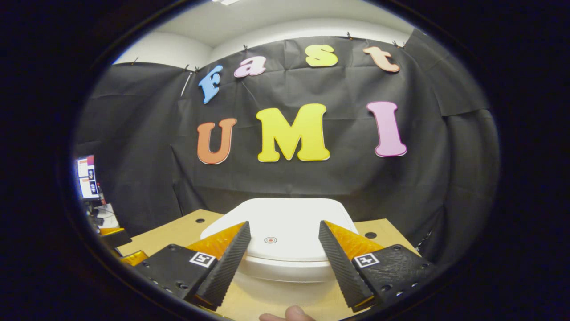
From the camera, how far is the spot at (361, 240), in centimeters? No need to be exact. around 10 cm
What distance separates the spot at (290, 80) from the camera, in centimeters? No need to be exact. around 65 cm
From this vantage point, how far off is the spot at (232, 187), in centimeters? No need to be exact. around 75 cm
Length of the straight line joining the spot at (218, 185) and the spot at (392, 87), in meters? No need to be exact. around 1.16 m
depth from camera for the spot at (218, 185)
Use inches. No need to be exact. around 30 in
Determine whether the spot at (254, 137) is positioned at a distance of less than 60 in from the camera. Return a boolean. true
